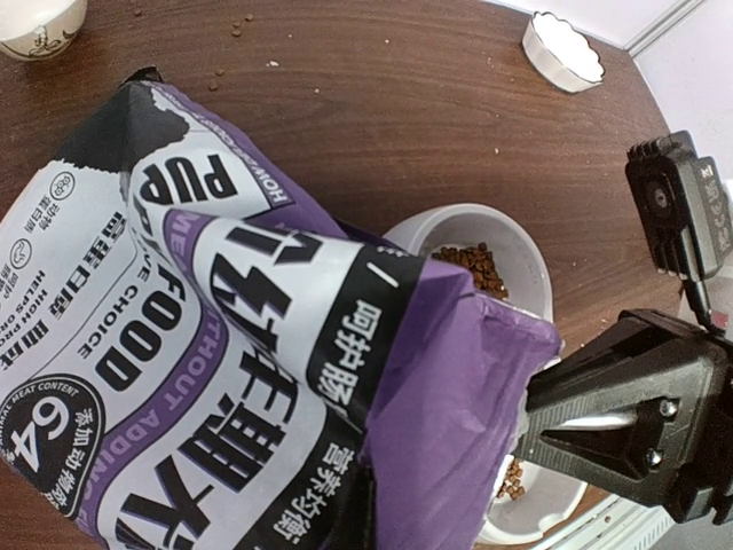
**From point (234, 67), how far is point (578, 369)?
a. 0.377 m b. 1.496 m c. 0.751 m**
a

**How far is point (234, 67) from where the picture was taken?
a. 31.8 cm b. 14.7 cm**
a

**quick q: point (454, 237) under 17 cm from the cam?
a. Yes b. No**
b

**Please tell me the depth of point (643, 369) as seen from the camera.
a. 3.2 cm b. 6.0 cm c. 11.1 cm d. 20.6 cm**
c

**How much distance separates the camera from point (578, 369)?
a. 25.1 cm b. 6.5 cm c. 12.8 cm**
c

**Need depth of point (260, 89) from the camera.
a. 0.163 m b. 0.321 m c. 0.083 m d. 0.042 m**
b

